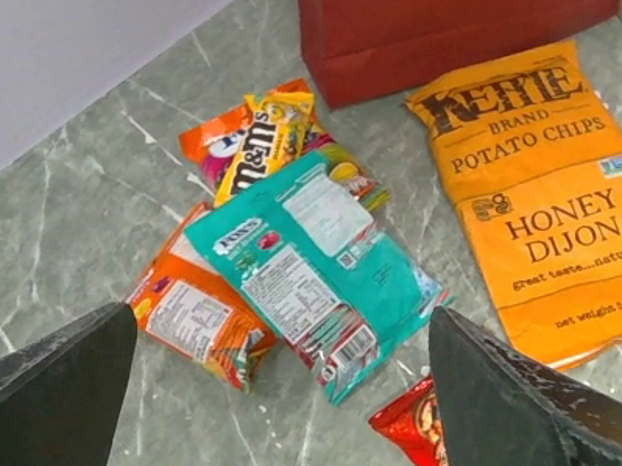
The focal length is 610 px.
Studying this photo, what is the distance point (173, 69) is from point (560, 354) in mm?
480

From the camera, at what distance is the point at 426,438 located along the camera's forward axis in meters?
0.42

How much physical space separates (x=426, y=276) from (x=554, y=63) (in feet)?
0.82

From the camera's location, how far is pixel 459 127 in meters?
0.55

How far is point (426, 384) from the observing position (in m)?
0.45

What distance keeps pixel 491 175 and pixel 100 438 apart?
459mm

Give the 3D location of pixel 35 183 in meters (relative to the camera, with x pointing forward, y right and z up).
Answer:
(0.611, -0.278, 0.050)

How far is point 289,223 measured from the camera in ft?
1.57

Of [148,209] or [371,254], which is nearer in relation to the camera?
[371,254]

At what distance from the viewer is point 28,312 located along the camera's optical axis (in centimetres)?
53.7

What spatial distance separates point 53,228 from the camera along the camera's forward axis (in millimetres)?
580

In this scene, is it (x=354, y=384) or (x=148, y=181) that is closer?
(x=354, y=384)

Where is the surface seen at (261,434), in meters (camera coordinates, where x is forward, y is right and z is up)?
(0.460, -0.038, -0.153)

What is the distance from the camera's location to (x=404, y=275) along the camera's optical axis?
48.6 cm

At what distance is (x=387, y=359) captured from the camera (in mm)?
477

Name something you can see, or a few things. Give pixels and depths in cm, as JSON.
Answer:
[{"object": "Kettle chip bag", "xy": [571, 203], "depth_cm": 50.4}, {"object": "teal pack", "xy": [314, 267], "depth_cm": 46.7}, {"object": "orange pack", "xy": [198, 321], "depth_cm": 46.6}, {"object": "orange-and-yellow candy pack", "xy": [261, 142], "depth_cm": 52.2}]

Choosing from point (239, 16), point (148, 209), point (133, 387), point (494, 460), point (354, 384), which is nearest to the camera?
point (494, 460)

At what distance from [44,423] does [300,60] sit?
1.950 ft
